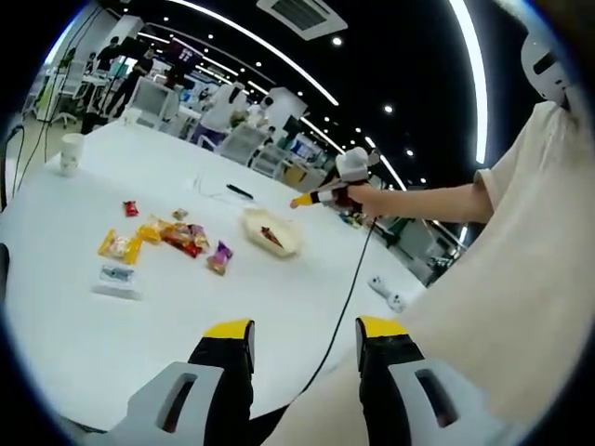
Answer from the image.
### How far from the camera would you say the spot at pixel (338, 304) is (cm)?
Depth: 49.8 cm.

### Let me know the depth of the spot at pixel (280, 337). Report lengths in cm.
It's 29.6 cm away.

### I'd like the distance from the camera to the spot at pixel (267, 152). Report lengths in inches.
I'd estimate 119.8 in.

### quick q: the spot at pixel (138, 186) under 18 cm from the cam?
Nope

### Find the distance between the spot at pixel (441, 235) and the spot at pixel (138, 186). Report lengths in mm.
Close to 5993 mm.

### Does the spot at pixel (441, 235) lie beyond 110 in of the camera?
Yep

